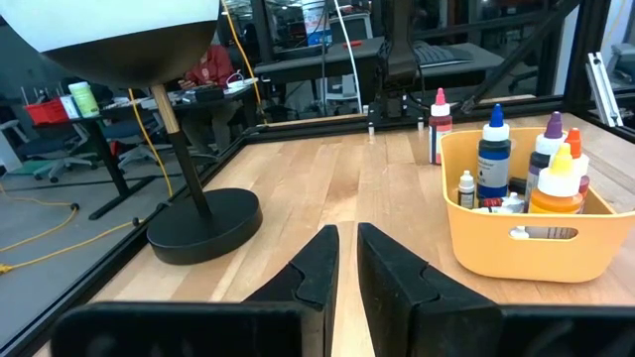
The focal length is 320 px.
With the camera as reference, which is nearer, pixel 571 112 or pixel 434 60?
pixel 571 112

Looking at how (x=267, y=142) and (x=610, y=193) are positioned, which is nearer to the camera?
(x=610, y=193)

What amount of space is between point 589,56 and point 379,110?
40.4 cm

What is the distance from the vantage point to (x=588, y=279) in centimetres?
26.8

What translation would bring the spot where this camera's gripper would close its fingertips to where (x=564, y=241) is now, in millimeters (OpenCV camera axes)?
(184, 29, 144)

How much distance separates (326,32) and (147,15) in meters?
1.085

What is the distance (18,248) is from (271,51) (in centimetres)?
218.0

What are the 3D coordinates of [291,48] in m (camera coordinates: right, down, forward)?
(-0.113, -0.517, 1.241)

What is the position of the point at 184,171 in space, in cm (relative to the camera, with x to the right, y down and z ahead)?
(-17.3, -1.3, 40.6)

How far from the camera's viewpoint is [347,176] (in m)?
0.547

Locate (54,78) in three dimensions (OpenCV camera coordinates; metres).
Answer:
(-2.092, -0.808, 2.496)

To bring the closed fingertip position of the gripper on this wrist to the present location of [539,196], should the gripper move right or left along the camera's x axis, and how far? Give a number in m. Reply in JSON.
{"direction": "right", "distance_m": 0.176}

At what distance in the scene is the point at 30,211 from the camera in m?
2.538

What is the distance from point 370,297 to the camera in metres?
0.086

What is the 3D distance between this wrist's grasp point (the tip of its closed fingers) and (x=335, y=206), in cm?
35.2

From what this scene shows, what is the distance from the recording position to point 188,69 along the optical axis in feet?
1.099

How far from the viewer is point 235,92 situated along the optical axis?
1721mm

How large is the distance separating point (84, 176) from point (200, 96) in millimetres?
2218

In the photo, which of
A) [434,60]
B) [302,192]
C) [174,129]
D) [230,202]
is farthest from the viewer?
[434,60]

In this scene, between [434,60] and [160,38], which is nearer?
[160,38]

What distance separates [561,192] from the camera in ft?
0.849

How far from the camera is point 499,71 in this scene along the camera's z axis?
65.9cm

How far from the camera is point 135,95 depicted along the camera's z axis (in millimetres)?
2071

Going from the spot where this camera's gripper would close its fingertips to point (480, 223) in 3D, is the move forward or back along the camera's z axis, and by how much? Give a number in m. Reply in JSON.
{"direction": "forward", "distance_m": 0.157}

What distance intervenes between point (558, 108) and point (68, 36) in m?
0.817

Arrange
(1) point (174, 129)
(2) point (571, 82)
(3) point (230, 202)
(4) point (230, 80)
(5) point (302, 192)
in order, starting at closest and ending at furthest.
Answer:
(1) point (174, 129), (3) point (230, 202), (5) point (302, 192), (2) point (571, 82), (4) point (230, 80)

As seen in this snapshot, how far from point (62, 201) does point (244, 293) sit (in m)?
3.094
